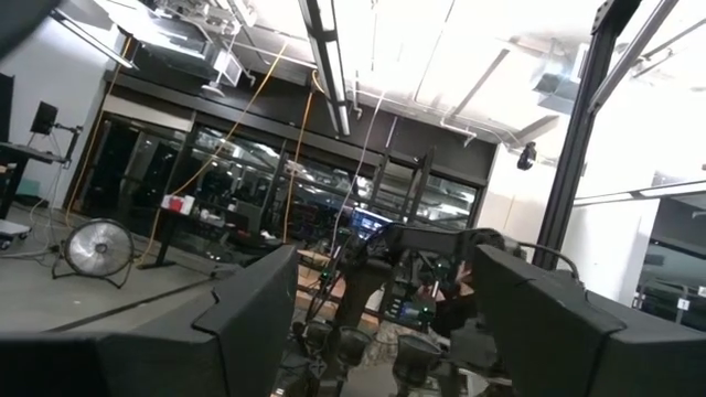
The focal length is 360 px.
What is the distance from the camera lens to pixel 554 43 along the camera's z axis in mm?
2220

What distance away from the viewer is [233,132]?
4.109 metres

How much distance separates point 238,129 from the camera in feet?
13.462

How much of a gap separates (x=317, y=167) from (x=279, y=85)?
108.8 centimetres

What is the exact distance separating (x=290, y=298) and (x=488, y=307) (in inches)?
2.11

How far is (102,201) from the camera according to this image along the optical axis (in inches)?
167.59

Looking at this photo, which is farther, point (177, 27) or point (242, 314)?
point (177, 27)

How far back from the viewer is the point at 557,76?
222.2 cm

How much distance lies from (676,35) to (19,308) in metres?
4.480

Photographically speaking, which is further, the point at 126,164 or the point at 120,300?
the point at 126,164

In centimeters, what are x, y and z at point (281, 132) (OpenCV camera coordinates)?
(-82.6, -77.1, 400.5)

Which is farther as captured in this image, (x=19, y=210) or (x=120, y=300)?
(x=19, y=210)

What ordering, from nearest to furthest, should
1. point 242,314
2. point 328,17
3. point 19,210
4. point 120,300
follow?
point 242,314
point 328,17
point 120,300
point 19,210

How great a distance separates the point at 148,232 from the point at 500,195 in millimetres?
3904

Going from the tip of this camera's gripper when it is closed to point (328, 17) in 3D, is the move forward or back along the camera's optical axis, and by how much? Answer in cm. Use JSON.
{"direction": "forward", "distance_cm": 168.9}

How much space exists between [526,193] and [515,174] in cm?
21.0

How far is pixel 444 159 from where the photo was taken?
3.687 metres

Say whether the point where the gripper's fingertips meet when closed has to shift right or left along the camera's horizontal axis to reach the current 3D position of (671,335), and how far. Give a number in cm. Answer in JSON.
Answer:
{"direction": "right", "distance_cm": 3.8}

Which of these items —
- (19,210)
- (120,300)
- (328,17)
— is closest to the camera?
(328,17)

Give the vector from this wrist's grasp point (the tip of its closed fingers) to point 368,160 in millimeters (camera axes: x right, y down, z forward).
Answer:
(131, -454, 3670)

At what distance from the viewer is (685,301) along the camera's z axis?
3.296m

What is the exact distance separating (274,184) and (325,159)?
639mm

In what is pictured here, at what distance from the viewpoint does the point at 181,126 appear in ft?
13.837

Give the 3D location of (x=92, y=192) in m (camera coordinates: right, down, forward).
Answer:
(-3.191, -0.113, 4.287)

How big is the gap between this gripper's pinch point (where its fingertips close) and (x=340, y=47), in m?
2.160

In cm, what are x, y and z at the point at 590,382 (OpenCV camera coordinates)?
(4.0, 3.1, 6.1)

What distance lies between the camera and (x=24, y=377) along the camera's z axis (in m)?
0.036
